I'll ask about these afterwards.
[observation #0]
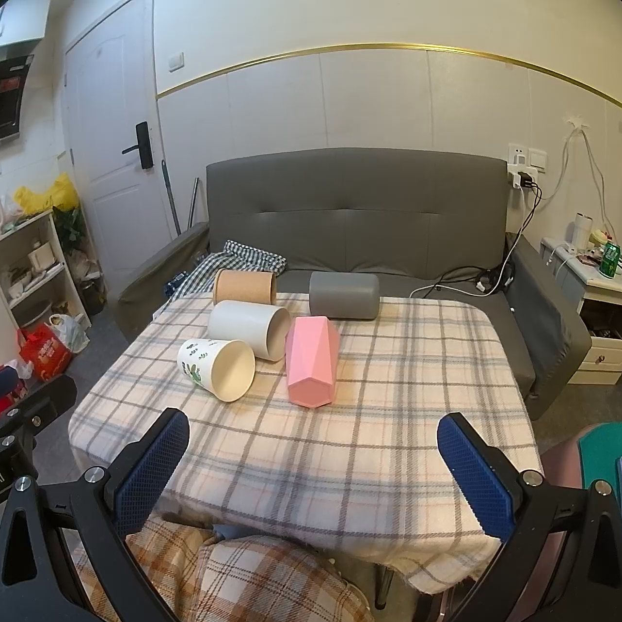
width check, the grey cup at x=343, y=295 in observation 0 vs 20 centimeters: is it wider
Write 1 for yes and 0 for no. 0
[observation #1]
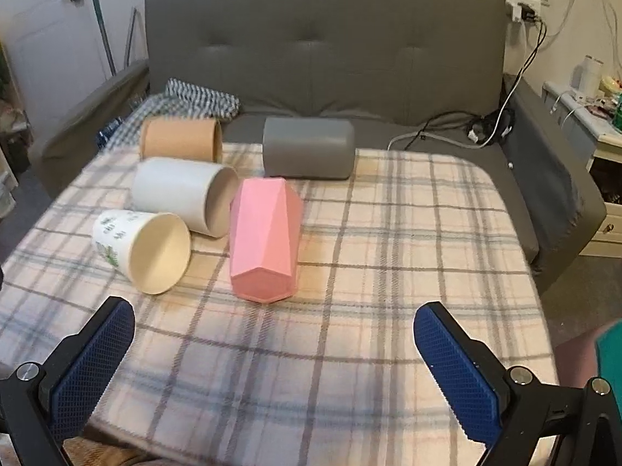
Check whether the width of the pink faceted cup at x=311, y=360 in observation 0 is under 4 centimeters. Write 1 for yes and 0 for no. 0
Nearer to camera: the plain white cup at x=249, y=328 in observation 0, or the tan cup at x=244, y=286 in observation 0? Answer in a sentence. Looking at the plain white cup at x=249, y=328 in observation 0 and the tan cup at x=244, y=286 in observation 0, what sits nearer the lens is the plain white cup.
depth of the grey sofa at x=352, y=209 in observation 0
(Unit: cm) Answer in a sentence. The distance from the camera to the grey sofa at x=352, y=209 in observation 0 is 98.1 centimeters.
